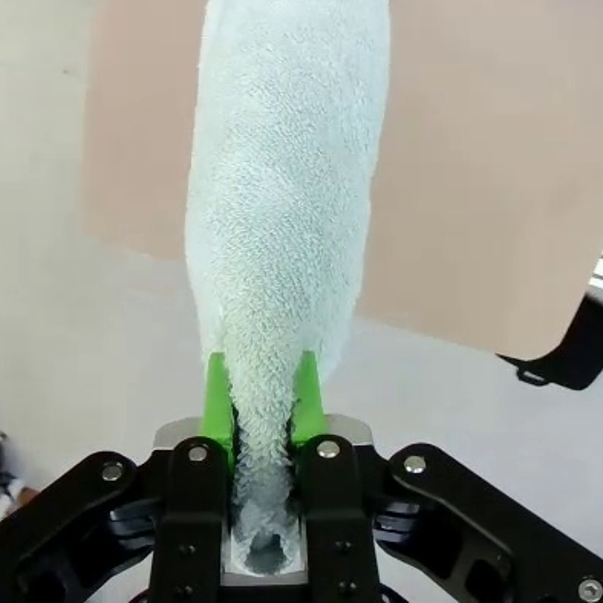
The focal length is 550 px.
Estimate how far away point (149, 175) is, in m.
0.612
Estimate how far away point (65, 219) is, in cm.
170.8
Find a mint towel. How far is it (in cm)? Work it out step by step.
Pixel: (288, 144)
Edges: (186, 244), (362, 264)
Size in pixels = sqrt((362 - 186)**2 + (264 - 244)**2) = 177 px
Physical size ~ 5.4 cm
Distance = focal length * physical size / size in pixels = 550 * 5.4 / 177 = 16.8 cm
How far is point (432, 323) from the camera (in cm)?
60.0
